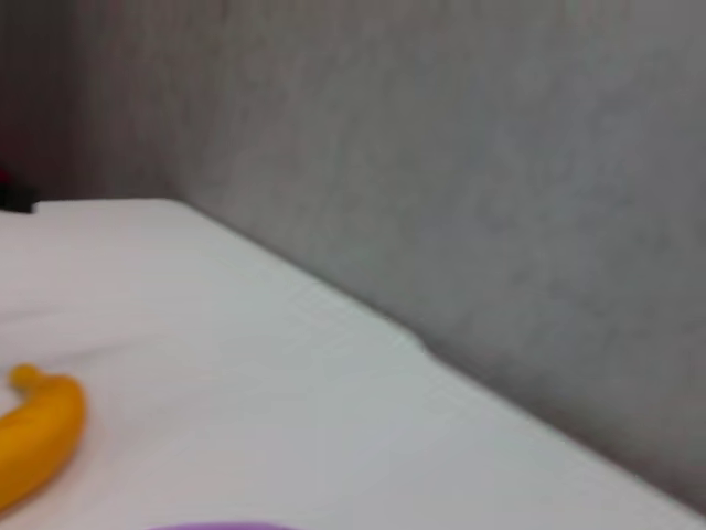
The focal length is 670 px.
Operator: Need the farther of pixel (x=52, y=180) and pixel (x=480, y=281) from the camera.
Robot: pixel (x=52, y=180)
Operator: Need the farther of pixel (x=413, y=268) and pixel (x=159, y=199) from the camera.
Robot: pixel (x=159, y=199)
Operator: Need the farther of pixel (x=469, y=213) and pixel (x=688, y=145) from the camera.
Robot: pixel (x=469, y=213)
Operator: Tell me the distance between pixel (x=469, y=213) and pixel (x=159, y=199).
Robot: 46.2 centimeters
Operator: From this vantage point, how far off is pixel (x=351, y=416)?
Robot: 51.0 centimeters
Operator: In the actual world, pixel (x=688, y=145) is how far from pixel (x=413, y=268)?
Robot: 28.2 centimeters
